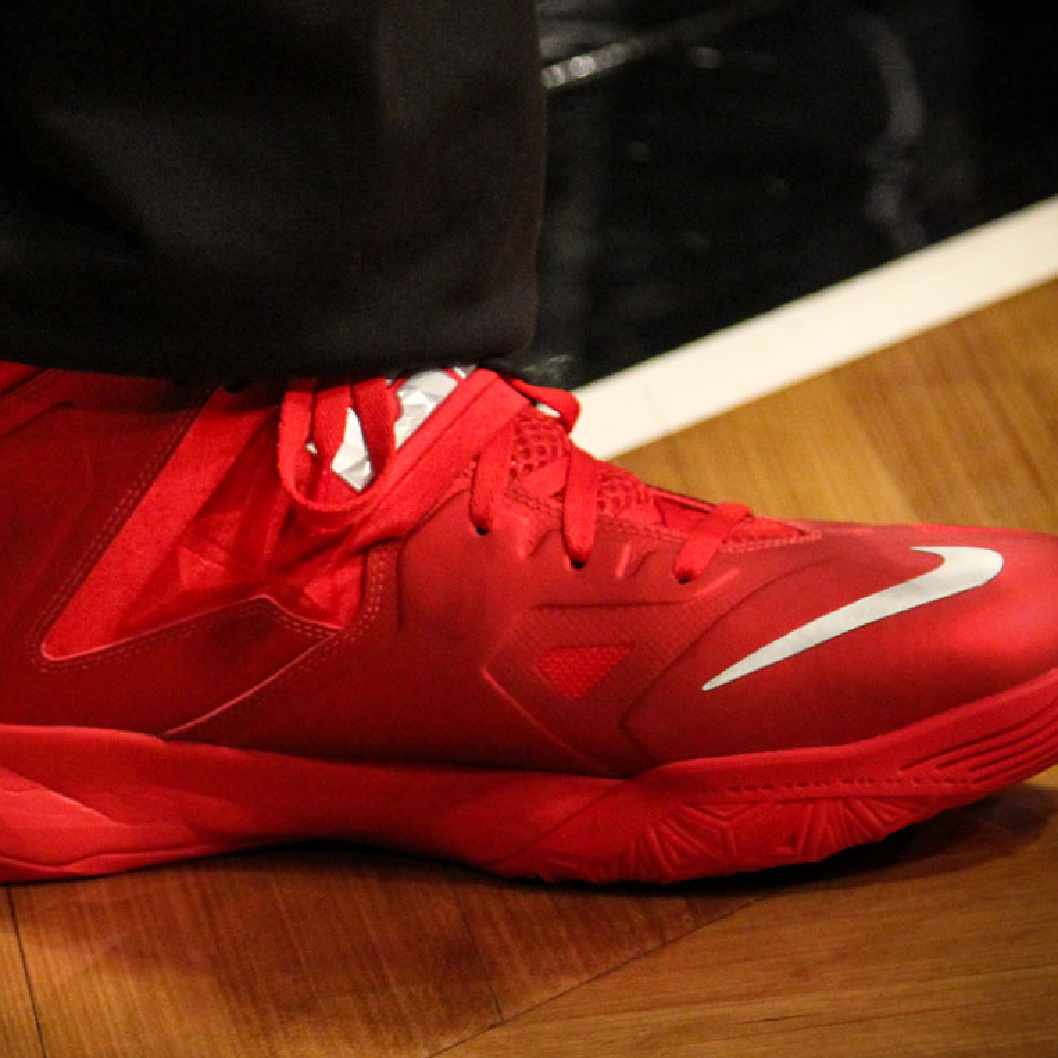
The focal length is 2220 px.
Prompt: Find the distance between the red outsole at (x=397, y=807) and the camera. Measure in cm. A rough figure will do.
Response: 54 cm

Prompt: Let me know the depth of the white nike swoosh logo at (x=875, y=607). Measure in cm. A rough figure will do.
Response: 51 cm

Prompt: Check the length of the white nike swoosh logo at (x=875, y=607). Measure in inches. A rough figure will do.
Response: 3 in

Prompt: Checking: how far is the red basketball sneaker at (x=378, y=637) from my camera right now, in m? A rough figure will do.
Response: 0.52 m

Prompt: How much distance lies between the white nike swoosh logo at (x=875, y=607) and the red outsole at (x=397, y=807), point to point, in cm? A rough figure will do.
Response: 12 cm

